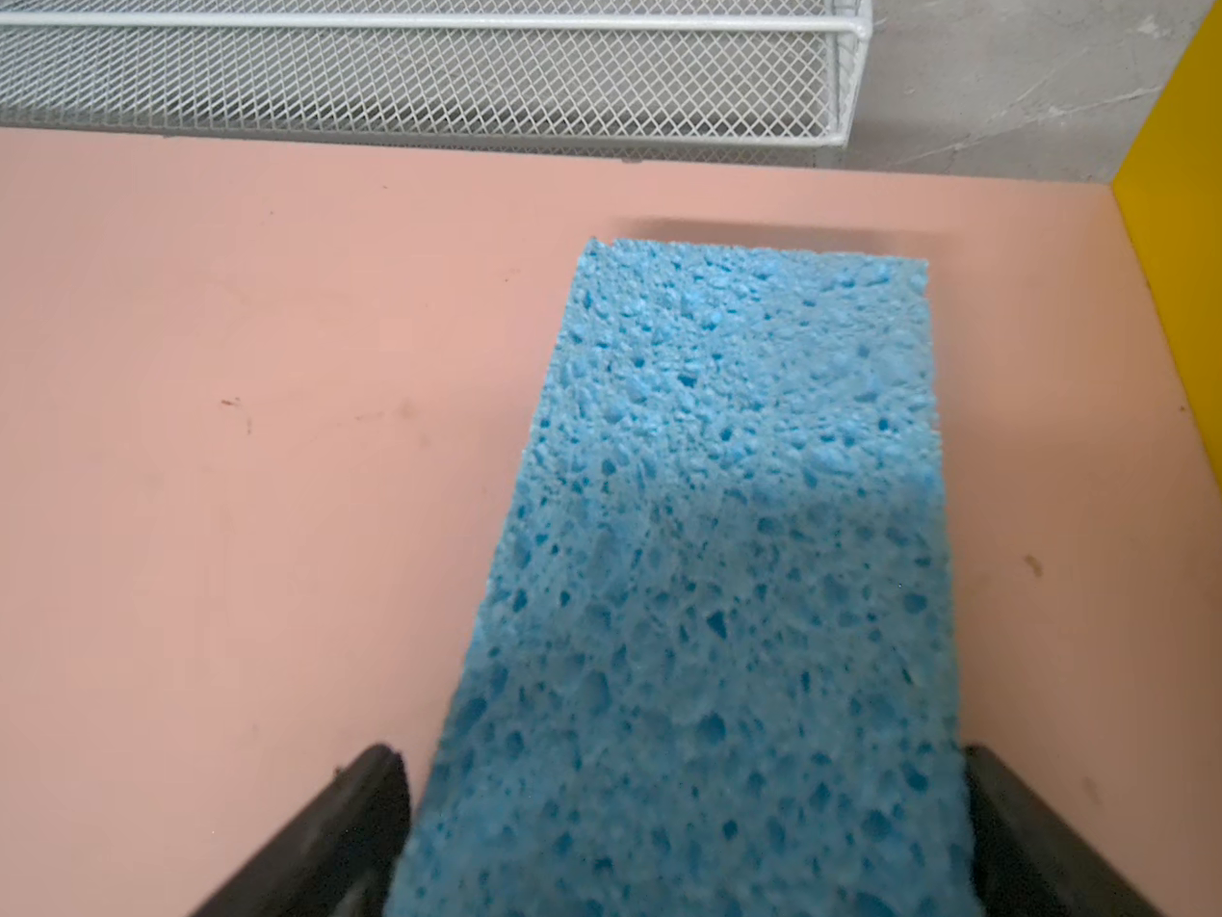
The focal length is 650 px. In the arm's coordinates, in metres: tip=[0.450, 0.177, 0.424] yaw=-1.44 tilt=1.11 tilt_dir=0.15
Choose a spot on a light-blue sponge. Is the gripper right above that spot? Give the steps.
Light-blue sponge: pixel (734, 575)
Where the gripper would land: (672, 772)
Offset right in the picture ≈ 0.010 m
Offset up in the picture ≈ 0.022 m
Picture right, in the arm's axes = (cos(yaw), sin(yaw)) = (cos(-1.44), sin(-1.44)) = (0.130, -0.991)
Picture up, in the arm's axes = (-sin(yaw), cos(yaw)) = (0.991, 0.130)
Move = offset right * picture right + offset up * picture up = 0.010 * (0.130, -0.991) + 0.022 * (0.991, 0.130) = (0.023, -0.007) m
Target = tip + move = (0.450, 0.177) + (0.023, -0.007) = (0.473, 0.170) m
Length of the move = sqrt(0.023^2 + (-0.007)^2) = 0.024 m
Lined up (within 0.02 m)? 0.024 >= 0.02, so no
